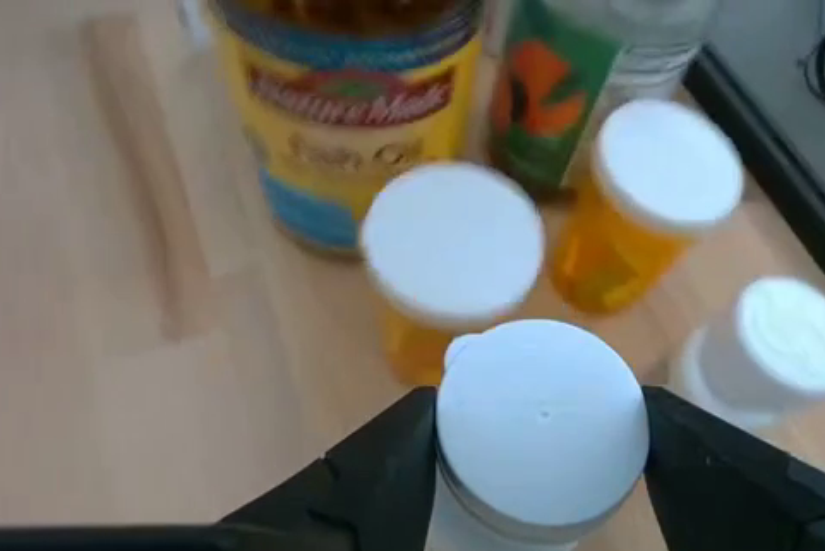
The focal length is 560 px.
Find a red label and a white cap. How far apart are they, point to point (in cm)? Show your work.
Red label: at (349, 96), depth ≈ 13.4 cm
White cap: at (451, 225), depth ≈ 13.7 cm
Offset across the image ≈ 3.9 cm
Depth offset = 13.7 - 13.4 = 0.3 cm
Straight-line distance = √(offset across the image² + depth offset²) = √(3.9² + 0.3²) = 3.9 cm
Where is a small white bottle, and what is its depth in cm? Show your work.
Pixel: (767, 361)
Opposite edges: (726, 314), (806, 406)
Size in pixels = √((806 - 726)² + (406 - 314)²) = 122 px
Physical size ≈ 2.9 cm
Distance = focal length · physical size / size in pixels = 560 · 2.9 / 122 = 13.3 cm
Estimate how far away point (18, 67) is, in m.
0.274
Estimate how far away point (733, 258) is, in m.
0.237
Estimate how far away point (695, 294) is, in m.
0.224
